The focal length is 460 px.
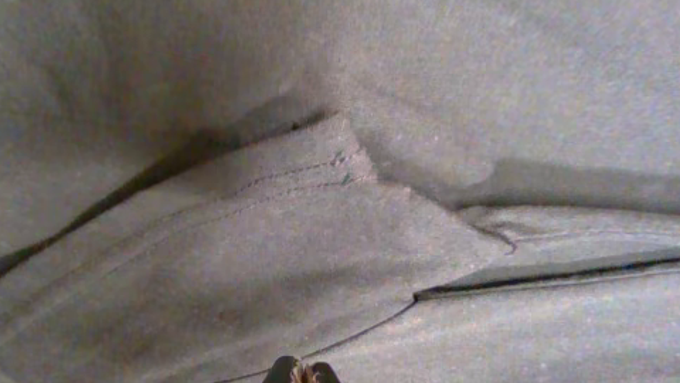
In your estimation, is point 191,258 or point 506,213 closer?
point 191,258

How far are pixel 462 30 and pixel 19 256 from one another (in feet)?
0.543

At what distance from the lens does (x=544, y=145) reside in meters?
0.178

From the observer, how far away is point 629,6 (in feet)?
0.555

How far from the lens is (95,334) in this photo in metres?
0.147

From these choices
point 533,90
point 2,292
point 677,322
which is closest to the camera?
point 2,292

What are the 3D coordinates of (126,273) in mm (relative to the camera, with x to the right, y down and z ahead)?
(-71, 27, 146)

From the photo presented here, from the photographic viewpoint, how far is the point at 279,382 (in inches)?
3.04

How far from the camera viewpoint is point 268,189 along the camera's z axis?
147 millimetres

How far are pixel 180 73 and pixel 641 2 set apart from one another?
158mm

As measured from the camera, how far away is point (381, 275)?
6.33 inches

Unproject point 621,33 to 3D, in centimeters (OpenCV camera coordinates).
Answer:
(9.8, -5.5, 17.1)

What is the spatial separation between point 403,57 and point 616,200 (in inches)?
4.23

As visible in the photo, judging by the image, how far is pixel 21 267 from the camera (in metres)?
0.141

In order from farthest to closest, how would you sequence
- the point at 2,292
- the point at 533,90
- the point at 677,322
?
the point at 677,322
the point at 533,90
the point at 2,292

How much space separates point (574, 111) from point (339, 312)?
4.47 inches

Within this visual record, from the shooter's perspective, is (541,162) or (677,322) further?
(677,322)

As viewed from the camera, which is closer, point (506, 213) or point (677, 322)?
point (506, 213)

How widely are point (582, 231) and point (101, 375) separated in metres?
0.187

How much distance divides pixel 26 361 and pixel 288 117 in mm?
120

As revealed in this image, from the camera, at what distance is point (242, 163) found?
5.68 inches

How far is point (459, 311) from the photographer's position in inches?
7.43

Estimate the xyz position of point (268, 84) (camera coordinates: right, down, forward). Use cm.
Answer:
(-2.3, -3.4, 14.9)
